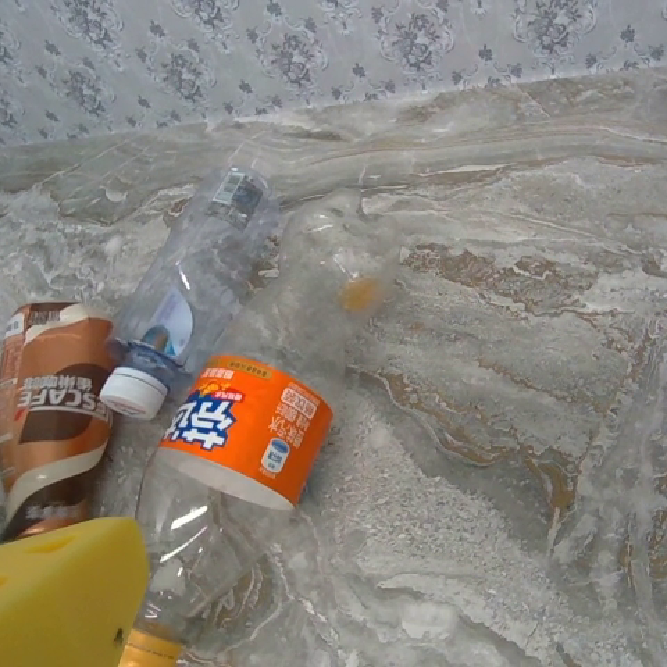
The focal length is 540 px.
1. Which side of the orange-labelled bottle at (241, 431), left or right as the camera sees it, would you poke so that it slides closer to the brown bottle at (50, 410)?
Right
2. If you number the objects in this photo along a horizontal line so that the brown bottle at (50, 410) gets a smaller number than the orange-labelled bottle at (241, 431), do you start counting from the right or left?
Left
